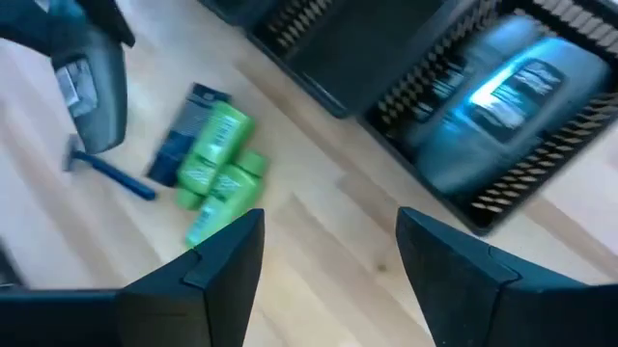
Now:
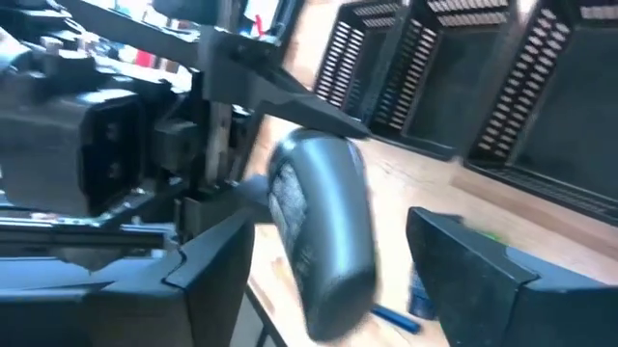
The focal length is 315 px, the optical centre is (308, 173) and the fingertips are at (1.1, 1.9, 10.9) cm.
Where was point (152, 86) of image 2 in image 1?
out of view
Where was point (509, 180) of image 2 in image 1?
[285, 67]
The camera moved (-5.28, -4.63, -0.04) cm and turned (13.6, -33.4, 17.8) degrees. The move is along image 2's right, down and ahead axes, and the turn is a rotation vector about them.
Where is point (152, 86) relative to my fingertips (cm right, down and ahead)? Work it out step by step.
Match in image 1: out of view, so can't triangulate
Depth ≈ 14.7 cm
Right of the camera = (x - centre x) · depth / focal length = (152 - 308) · 14.7 / 315 = -7.3 cm
Down from the camera = (y - centre y) · depth / focal length = (86 - 173) · 14.7 / 315 = -4.1 cm
Offset = (right, down, depth) - fingertips = (-7.3, -4.1, 14.7) - (1.1, 1.9, 10.9) = (-8.4, -6.0, 3.8) cm
Would closing now pinch that exact spot? no
